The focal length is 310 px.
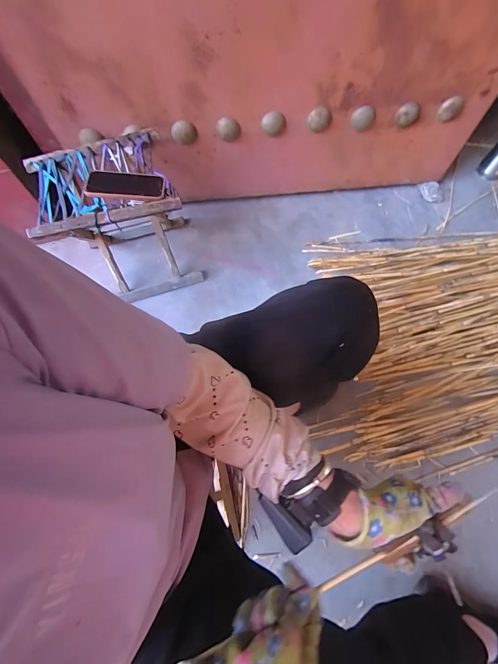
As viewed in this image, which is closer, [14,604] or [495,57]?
[14,604]

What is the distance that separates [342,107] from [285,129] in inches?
5.85

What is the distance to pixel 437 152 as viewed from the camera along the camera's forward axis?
0.943 m

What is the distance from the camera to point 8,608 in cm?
15.3

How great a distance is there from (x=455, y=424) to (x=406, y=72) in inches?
33.28

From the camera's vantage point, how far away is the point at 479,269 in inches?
34.65

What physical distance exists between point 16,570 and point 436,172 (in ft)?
4.255

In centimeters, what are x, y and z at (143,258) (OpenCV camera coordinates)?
(-33.7, -23.5, 100.2)

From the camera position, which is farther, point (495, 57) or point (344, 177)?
point (344, 177)

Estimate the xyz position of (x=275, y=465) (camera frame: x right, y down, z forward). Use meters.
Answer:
(0.026, 0.129, 0.304)

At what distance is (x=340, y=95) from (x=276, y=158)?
0.217m

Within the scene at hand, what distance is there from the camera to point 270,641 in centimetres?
27.6

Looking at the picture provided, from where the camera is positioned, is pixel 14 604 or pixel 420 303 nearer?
pixel 14 604

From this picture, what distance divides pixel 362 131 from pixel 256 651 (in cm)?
106.7

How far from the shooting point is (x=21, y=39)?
63.5 cm

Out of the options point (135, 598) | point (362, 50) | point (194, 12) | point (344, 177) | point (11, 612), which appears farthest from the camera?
point (344, 177)

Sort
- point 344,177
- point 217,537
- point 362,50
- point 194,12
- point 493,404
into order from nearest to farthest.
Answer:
point 217,537 → point 194,12 → point 362,50 → point 493,404 → point 344,177

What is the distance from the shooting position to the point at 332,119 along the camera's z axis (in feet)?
2.729

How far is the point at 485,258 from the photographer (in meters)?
0.889

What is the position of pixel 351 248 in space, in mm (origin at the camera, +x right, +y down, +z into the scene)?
(326, -267, 999)

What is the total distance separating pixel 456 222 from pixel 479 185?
0.677ft

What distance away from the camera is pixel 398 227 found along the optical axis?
1030mm

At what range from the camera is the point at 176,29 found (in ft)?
2.115
